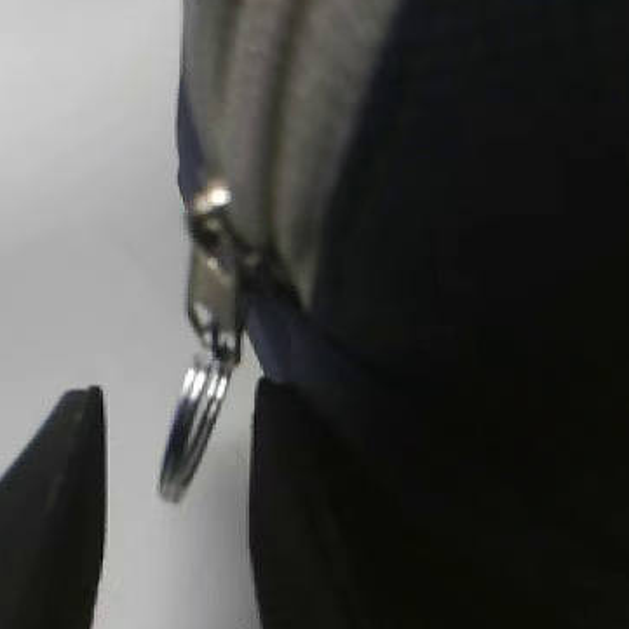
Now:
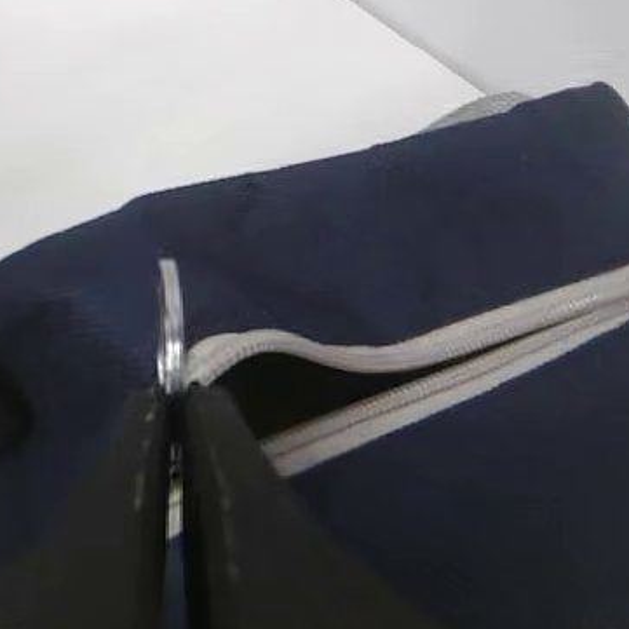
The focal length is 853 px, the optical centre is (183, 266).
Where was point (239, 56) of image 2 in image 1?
out of view
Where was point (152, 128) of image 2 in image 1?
out of view
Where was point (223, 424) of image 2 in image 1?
on the gripper
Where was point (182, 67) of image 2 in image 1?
out of view
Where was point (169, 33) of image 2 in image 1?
out of view
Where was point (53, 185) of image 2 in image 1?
out of view
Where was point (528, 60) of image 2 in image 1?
out of view
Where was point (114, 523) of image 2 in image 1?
on the gripper
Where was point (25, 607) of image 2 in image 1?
on the gripper
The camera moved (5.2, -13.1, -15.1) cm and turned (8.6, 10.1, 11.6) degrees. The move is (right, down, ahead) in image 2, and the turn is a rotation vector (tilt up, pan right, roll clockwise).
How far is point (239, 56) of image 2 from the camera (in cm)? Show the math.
In image 1: out of view, so can't triangulate
Estimated depth ≈ 57.2 cm
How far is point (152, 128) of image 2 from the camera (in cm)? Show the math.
In image 1: out of view, so can't triangulate
Estimated depth ≈ 53.6 cm
